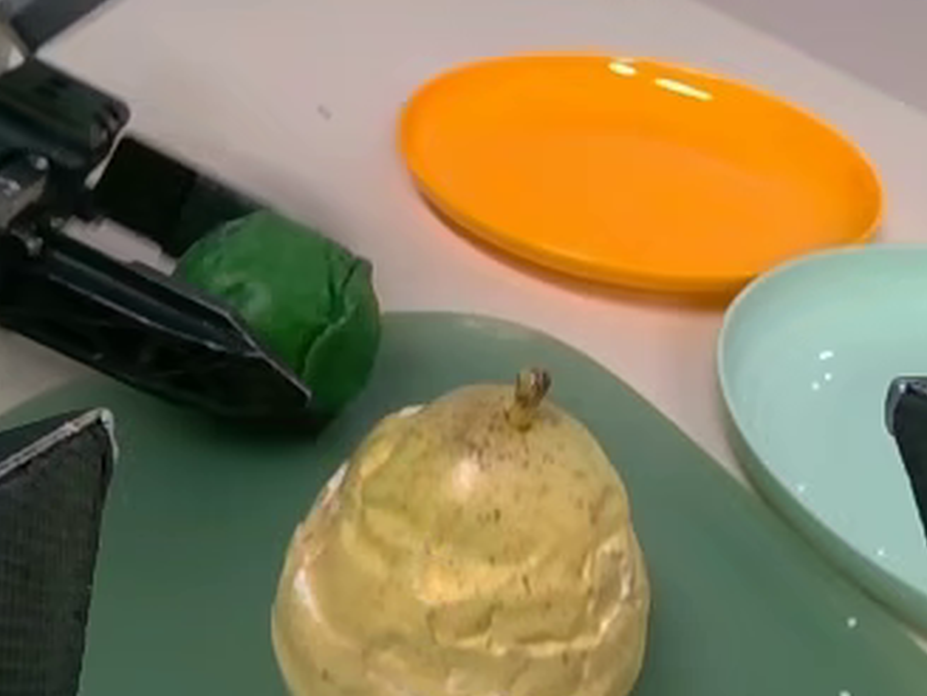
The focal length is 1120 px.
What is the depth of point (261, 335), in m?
0.280
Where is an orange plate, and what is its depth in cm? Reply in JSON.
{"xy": [623, 174], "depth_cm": 47.6}
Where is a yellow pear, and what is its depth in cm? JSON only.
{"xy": [467, 598], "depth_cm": 19.0}
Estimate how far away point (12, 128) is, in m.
0.271
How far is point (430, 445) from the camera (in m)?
0.196
